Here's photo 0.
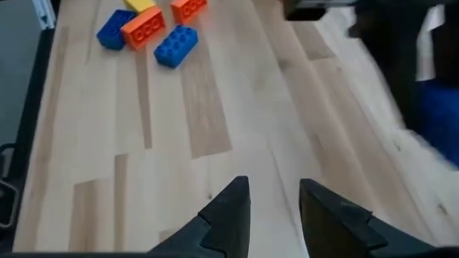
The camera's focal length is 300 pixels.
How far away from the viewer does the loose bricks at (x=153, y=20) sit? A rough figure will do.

46 cm.

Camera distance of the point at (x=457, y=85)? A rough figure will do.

18 cm.

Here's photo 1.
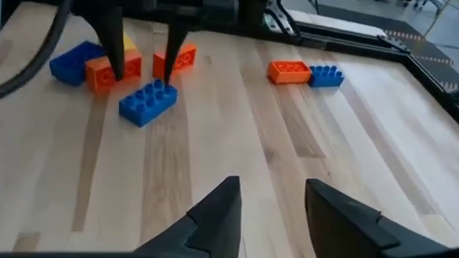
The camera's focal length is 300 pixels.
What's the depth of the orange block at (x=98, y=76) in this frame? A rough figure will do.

36 cm.

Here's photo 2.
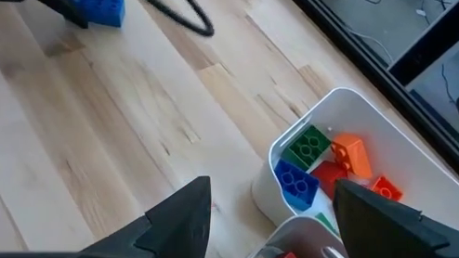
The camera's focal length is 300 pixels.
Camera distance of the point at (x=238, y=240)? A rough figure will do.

28 cm.

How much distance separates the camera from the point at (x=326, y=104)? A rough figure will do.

30 cm.

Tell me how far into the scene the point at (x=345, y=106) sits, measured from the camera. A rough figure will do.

31 cm.

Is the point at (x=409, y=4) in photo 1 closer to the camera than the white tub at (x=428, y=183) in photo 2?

No.

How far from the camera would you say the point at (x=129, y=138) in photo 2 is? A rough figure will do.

31 cm.

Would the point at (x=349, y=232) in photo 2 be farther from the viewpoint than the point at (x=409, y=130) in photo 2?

No.

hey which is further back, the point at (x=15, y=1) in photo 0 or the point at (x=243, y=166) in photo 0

The point at (x=15, y=1) in photo 0.

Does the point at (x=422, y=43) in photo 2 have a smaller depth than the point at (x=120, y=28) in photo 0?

No.

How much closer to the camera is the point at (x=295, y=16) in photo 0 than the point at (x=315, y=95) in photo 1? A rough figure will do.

29 cm.

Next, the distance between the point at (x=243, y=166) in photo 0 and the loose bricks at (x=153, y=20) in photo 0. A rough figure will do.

27 cm.

